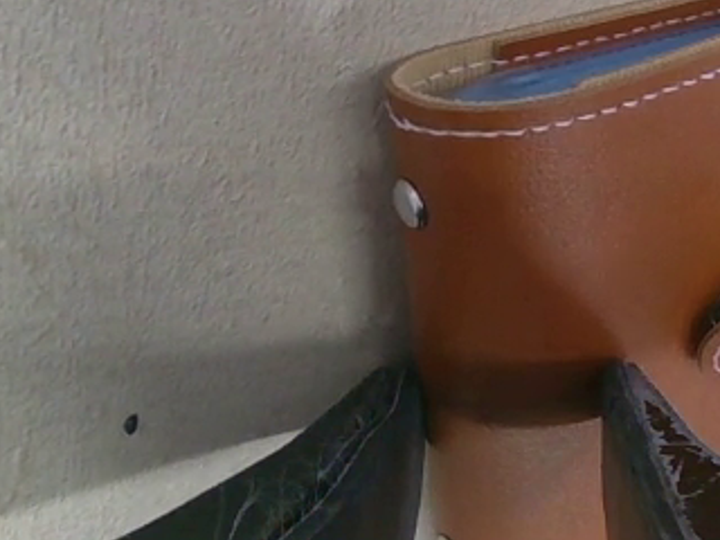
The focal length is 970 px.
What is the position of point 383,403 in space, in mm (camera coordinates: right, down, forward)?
(3, 17, 124)

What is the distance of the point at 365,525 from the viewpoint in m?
0.105

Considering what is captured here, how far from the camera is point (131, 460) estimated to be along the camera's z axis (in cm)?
14.2

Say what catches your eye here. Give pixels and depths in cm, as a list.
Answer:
- card holder (649, 192): 12.2 cm

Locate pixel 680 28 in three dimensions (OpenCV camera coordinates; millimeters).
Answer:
(43, -33, 125)

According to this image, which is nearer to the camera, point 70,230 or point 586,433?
point 70,230

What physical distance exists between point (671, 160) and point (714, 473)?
0.145 feet

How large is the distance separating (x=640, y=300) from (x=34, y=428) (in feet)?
0.266

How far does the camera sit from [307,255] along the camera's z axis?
0.433ft

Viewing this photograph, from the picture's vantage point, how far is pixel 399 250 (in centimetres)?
13.8

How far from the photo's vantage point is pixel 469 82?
0.118 meters

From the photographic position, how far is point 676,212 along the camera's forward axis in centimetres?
12.6

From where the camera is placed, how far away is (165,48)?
0.354ft

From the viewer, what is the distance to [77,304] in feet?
0.405

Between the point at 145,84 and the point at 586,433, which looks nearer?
the point at 145,84

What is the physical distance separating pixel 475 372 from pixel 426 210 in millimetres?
28

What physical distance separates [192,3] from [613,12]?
5.3cm
